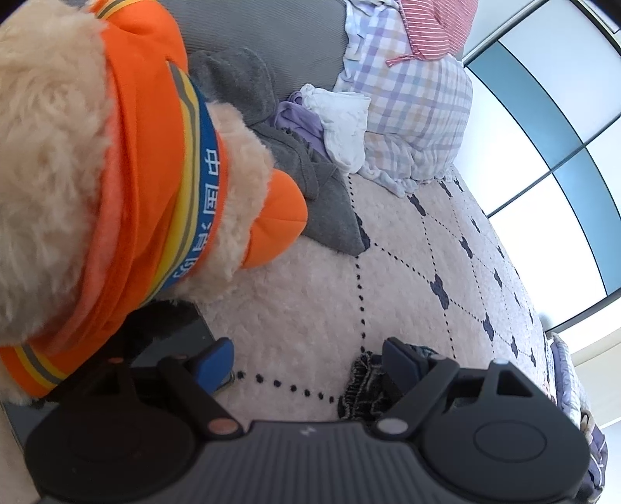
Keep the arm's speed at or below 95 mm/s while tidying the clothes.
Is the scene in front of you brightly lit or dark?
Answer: Brightly lit
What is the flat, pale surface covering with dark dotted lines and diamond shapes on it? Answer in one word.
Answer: rug
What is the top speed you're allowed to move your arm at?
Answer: 95 mm/s
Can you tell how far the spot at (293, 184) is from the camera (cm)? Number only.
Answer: 20.1
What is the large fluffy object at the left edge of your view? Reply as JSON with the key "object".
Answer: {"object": "stuffed toy"}
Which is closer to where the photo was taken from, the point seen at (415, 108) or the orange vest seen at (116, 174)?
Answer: orange vest
